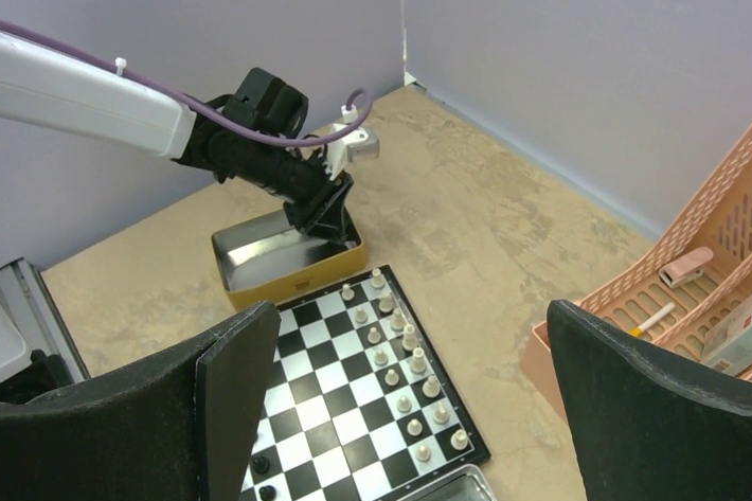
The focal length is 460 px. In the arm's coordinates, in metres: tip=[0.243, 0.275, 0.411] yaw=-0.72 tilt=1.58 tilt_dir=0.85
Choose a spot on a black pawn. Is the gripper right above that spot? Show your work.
Black pawn: pixel (266, 487)
Spot straight below the gripper: below the image
Offset right in the image ≈ -0.156 m
Offset up in the image ≈ 0.034 m
Image right, in the arm's axes = (cos(yaw), sin(yaw)) = (cos(-0.72), sin(-0.72)) = (0.752, -0.659)
Image up, in the arm's axes = (-sin(yaw), cos(yaw)) = (0.659, 0.752)
Move = offset right × image right + offset up × image up = -0.156 × (0.752, -0.659) + 0.034 × (0.659, 0.752) = (-0.095, 0.128) m
New position = tip + move = (0.243, 0.275) + (-0.095, 0.128) = (0.148, 0.403) m
Length of the move = √((-0.095)² + 0.128²) = 0.159 m
Lined up (within 0.02 m)? 0.159 ≥ 0.02, so no
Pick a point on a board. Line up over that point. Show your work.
Board: pixel (334, 449)
Spot straight below the gripper: below the image
Offset right in the image ≈ -0.091 m
Offset up in the image ≈ 0.072 m
Image right, in the arm's axes = (cos(yaw), sin(yaw)) = (cos(-0.72), sin(-0.72)) = (0.752, -0.659)
Image up, in the arm's axes = (-sin(yaw), cos(yaw)) = (0.659, 0.752)
Move = offset right × image right + offset up × image up = -0.091 × (0.752, -0.659) + 0.072 × (0.659, 0.752) = (-0.021, 0.114) m
New position = tip + move = (0.243, 0.275) + (-0.021, 0.114) = (0.222, 0.389) m
Length of the move = √((-0.021)² + 0.114²) = 0.116 m
Lined up before the move (within 0.02 m)? 0.116 ≥ 0.02, so no
